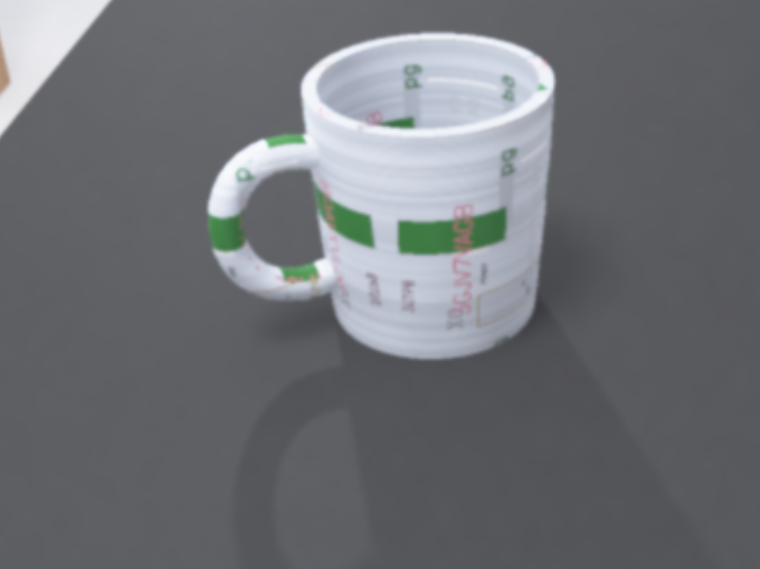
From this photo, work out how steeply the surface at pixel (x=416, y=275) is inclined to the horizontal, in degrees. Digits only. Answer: 86
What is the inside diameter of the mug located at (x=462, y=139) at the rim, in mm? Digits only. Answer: 65
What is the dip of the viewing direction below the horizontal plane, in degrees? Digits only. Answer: 34
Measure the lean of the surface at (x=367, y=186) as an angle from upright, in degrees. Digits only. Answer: 2
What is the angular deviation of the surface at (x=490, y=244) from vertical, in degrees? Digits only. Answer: 3
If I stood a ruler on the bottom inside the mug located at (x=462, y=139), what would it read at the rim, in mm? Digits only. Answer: 74
